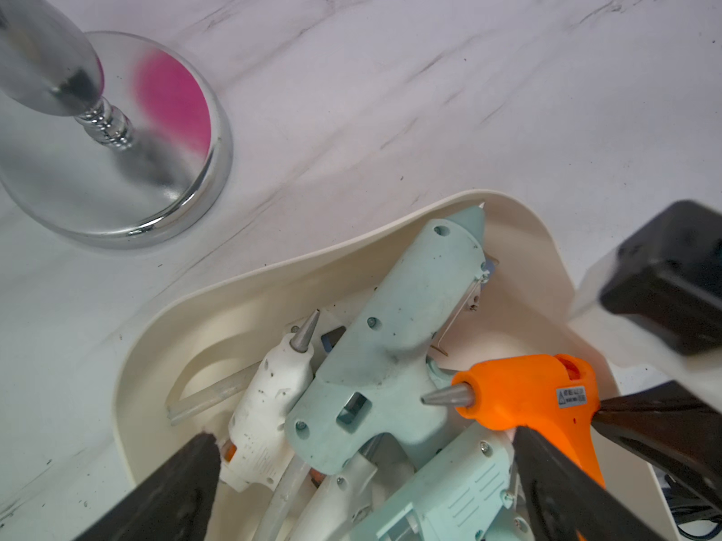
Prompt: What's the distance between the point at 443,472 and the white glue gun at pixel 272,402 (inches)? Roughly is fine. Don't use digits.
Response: four inches

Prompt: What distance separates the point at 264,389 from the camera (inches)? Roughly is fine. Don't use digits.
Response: six inches

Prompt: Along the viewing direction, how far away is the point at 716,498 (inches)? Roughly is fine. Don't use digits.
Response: four inches

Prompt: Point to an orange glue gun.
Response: 529,398

